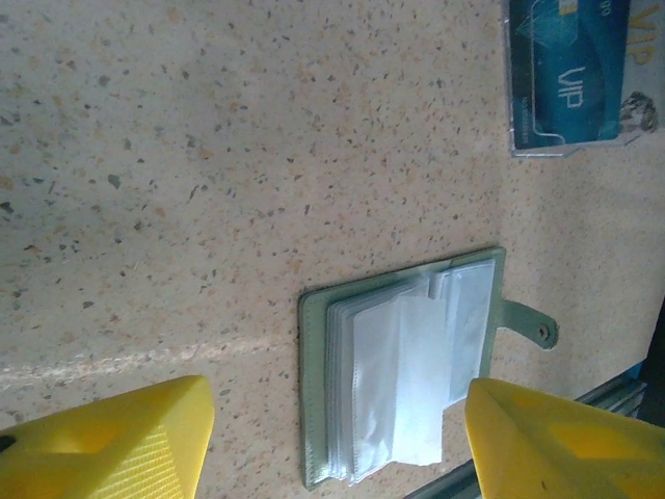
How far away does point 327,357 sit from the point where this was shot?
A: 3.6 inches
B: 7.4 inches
B
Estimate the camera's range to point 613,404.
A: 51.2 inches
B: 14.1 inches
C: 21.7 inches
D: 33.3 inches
C
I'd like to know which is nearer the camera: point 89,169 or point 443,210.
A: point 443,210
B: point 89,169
B
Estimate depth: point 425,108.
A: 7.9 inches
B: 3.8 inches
A
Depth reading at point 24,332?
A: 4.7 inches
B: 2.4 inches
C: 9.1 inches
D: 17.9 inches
A
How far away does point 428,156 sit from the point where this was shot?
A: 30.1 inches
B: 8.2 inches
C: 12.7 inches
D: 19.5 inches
B
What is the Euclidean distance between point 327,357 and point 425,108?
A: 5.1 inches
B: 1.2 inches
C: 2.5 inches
A
